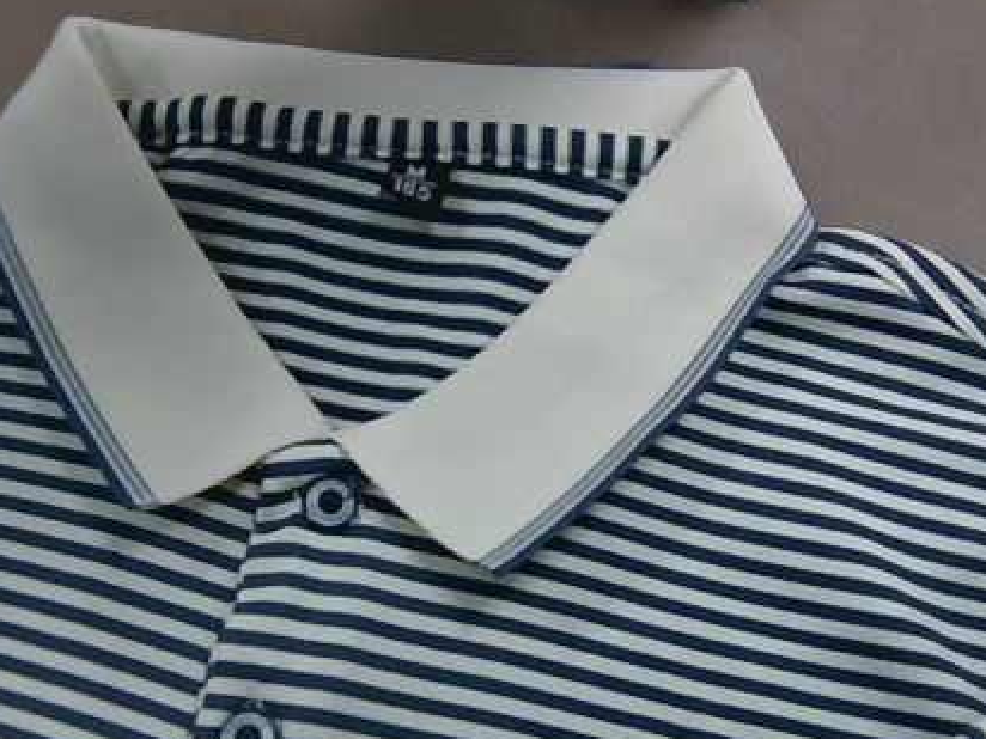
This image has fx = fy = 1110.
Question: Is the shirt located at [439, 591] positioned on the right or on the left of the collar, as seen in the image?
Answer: right

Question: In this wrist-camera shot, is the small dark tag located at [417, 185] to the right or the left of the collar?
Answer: right

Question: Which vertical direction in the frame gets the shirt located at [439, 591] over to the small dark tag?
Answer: up

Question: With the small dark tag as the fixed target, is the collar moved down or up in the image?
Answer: up

